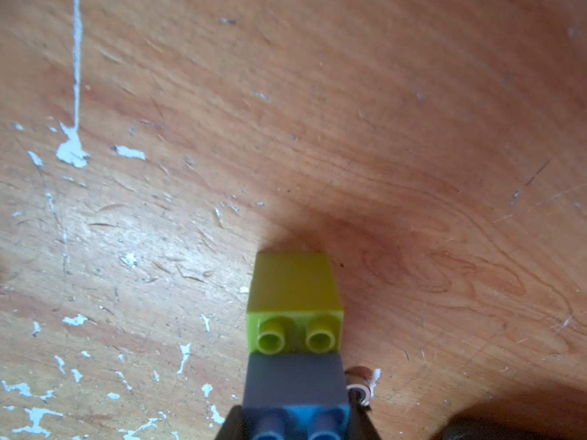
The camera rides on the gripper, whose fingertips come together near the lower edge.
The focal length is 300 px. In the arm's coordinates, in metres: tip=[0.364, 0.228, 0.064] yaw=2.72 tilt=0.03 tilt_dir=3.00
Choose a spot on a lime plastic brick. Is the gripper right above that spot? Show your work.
Lime plastic brick: pixel (295, 311)
Spot straight below the gripper: (300, 422)
Error right in the picture ≈ -0.001 m
Error up in the picture ≈ 0.030 m
Picture right, in the arm's axes = (cos(yaw), sin(yaw)) = (cos(2.72), sin(2.72)) = (-0.912, 0.409)
Picture up, in the arm's axes = (-sin(yaw), cos(yaw)) = (-0.409, -0.912)
Move = error right × picture right + error up × picture up = -0.001 × (-0.912, 0.409) + 0.030 × (-0.409, -0.912) = (-0.011, -0.028) m
Goal = tip + move = (0.364, 0.228) + (-0.011, -0.028) = (0.353, 0.200) m
Distance to move = √((-0.011)² + (-0.028)²) = 0.030 m
Lined up (within 0.02 m)? 0.030 ≥ 0.02, so no
